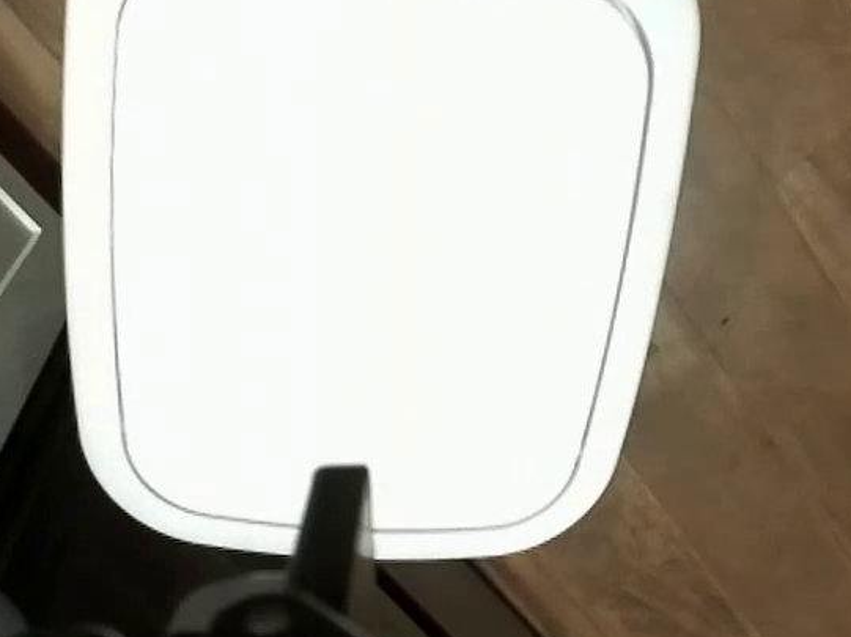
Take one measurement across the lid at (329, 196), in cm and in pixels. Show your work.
Actual size ≈ 30.9 cm
Endpoints: (65, 182), (670, 216)
Apparent size = √((670 − 65)² + (216 − 182)²) = 606 px
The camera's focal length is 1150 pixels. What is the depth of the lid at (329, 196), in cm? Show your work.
Depth = focal length × actual size / apparent size = 1150 × 30.9 / 606 = 58.6 cm
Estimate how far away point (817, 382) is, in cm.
135.7
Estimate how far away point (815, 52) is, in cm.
117.7
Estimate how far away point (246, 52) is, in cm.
54.7
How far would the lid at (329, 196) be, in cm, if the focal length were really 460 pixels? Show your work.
Depth = focal length × actual size / apparent size = 460 × 30.9 / 606 = 23.5 cm
